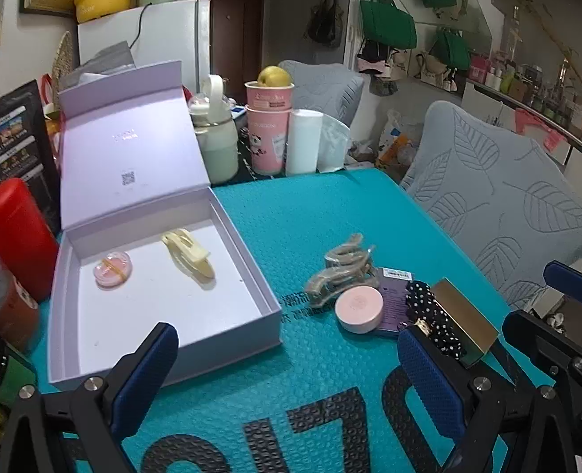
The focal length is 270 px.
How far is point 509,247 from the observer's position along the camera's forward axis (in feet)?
1.152

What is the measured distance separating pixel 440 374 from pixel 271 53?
3791 mm

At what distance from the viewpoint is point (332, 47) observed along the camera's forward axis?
1.838 metres

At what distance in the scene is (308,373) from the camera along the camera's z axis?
9.09 inches

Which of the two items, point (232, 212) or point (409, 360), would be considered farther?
point (232, 212)

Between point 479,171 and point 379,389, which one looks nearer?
point 379,389

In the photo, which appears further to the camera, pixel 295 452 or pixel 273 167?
pixel 273 167

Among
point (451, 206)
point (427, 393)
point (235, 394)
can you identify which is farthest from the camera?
point (451, 206)

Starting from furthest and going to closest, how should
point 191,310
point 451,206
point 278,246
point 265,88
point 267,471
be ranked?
point 451,206 > point 265,88 > point 278,246 > point 191,310 > point 267,471

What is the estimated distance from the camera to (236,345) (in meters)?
0.218

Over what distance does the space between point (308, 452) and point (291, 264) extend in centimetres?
21.9

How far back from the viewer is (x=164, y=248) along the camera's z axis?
0.339m

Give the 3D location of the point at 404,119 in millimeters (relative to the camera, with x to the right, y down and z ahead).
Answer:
(933, -970, 1959)

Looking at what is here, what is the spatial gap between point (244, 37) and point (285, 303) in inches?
155.92

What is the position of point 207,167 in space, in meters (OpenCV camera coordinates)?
(-0.143, -0.120, 0.444)

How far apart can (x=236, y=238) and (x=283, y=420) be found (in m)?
0.193

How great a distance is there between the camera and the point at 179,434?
17.2cm

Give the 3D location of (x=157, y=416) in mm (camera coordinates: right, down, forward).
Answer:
(-117, 158, 181)

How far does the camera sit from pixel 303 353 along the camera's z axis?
0.810 ft

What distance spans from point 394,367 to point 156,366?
23.4 centimetres

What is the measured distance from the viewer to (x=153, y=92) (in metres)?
0.386

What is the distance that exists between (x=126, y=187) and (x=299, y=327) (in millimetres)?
286

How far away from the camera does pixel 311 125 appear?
45.1cm
